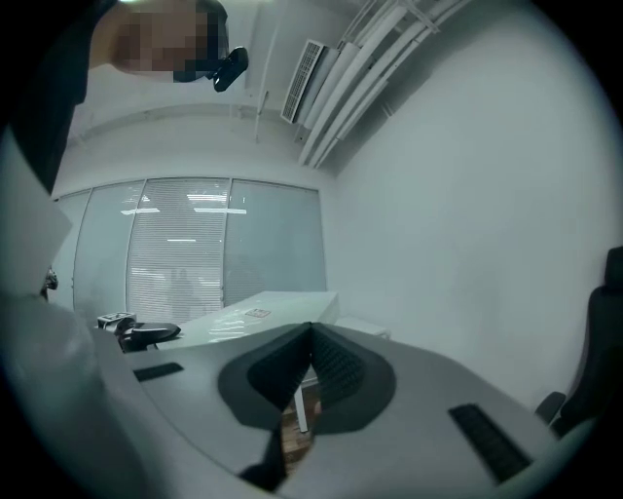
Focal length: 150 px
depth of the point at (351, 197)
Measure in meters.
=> 1.66 m
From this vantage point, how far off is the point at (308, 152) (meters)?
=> 1.65 m
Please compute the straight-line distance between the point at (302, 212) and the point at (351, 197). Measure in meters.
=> 0.62 m
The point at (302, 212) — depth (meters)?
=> 1.72 m
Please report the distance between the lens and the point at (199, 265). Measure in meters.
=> 1.18 m
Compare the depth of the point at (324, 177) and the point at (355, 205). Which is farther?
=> The point at (324, 177)
